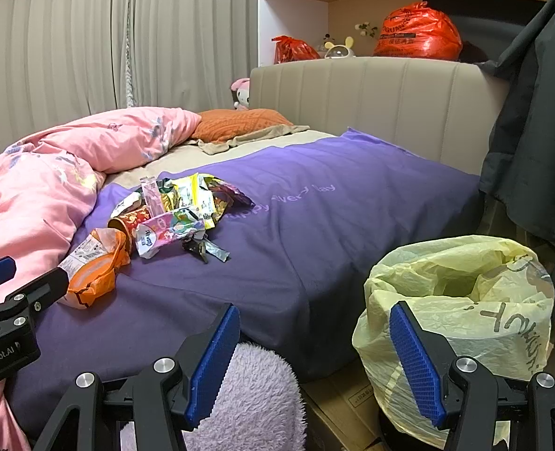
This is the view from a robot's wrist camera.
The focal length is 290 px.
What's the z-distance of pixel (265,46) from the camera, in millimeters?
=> 1607 mm
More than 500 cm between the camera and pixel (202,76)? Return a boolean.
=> False
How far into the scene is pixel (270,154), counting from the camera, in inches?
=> 35.0 in
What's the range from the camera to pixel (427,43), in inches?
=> 30.4 in
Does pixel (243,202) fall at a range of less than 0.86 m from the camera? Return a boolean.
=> True
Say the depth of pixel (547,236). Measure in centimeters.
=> 42.1 cm
